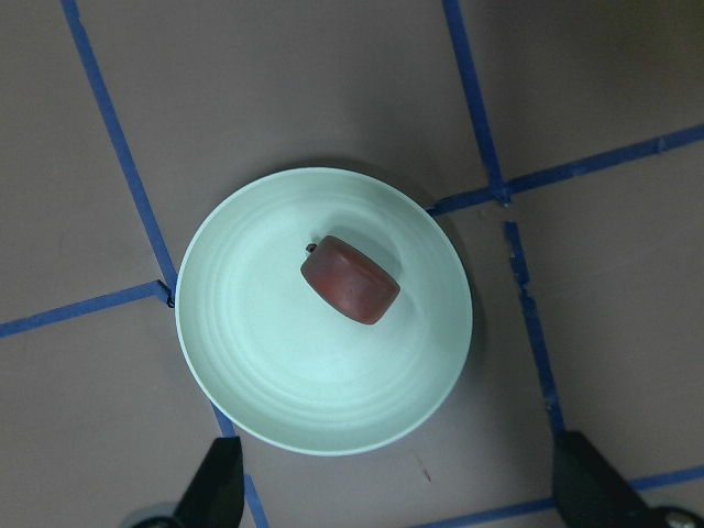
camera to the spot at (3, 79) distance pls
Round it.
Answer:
Looking through the camera, the spot at (3, 79) is about 35 centimetres away.
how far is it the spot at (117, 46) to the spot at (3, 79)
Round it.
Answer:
The distance from the spot at (117, 46) to the spot at (3, 79) is 8 centimetres.
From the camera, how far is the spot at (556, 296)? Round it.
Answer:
Measured from the camera, the spot at (556, 296) is 36 centimetres away.
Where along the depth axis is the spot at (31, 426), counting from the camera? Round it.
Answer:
The photo places the spot at (31, 426) at a depth of 41 centimetres.
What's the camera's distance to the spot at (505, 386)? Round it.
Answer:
The camera's distance to the spot at (505, 386) comes out to 37 centimetres.
